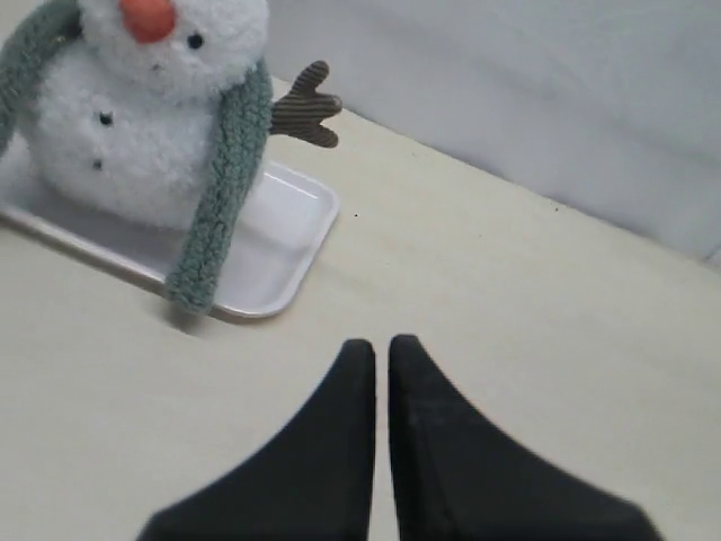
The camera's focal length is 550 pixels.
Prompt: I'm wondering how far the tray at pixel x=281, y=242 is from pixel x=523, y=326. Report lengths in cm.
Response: 21.2 cm

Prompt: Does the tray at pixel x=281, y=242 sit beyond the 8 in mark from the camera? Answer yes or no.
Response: Yes

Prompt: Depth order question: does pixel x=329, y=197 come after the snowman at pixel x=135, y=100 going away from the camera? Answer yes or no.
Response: Yes

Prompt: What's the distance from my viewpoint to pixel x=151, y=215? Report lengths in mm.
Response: 351 mm

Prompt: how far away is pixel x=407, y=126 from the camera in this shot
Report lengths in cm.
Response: 71.7 cm

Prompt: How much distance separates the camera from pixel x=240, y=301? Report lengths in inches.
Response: 14.4 in

